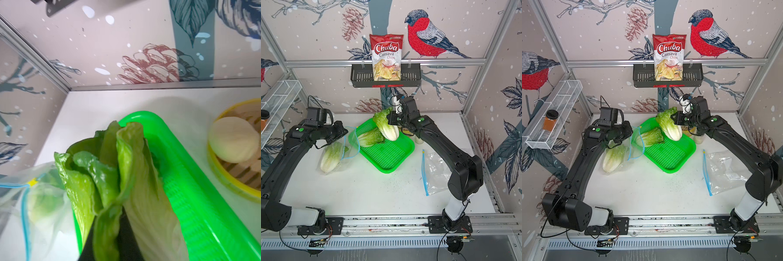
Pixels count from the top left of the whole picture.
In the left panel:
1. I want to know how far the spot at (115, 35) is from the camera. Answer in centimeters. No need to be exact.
Around 43 cm.
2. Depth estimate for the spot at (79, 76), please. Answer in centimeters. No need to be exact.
Around 64 cm.
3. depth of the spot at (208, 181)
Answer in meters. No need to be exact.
Around 0.25 m.
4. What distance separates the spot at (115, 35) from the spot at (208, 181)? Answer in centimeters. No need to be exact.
Around 41 cm.
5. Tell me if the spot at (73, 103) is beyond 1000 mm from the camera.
No.
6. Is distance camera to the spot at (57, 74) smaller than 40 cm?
No.
